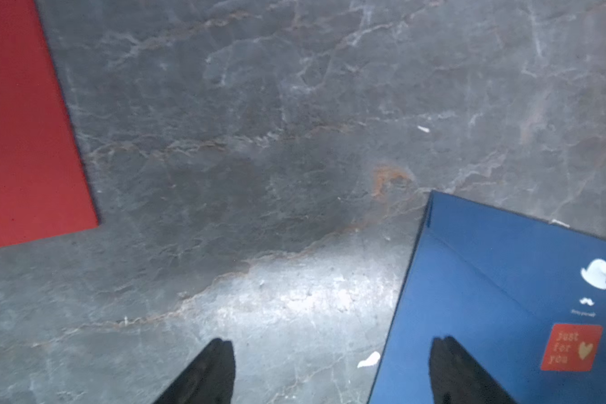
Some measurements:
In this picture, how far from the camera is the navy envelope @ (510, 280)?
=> About 156 mm
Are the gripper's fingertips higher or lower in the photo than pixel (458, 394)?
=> Higher
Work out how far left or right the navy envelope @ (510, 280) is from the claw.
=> 93 mm to the right
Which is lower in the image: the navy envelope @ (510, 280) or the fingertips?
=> The fingertips
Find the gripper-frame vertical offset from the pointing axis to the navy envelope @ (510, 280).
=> 26 mm down
